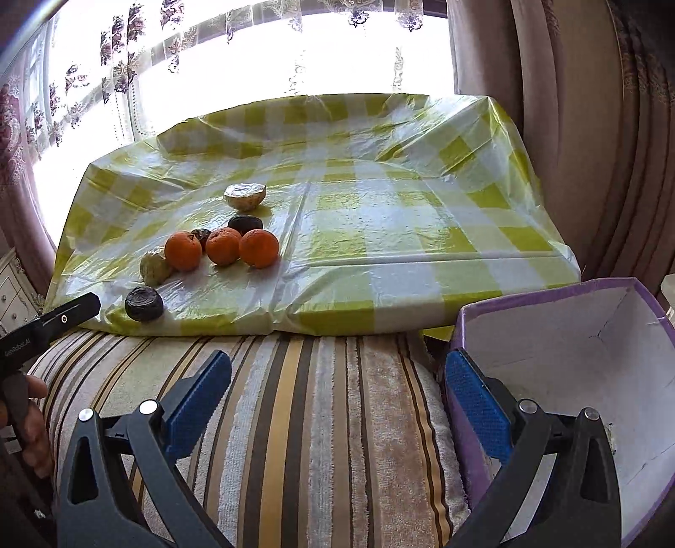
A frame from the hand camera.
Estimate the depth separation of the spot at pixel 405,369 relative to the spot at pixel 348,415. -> ~4.9 cm.
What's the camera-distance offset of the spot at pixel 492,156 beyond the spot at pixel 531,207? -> ~5.9 cm.
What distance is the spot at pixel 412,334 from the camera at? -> ~23.7 cm.
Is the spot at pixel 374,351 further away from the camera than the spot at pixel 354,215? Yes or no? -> No.
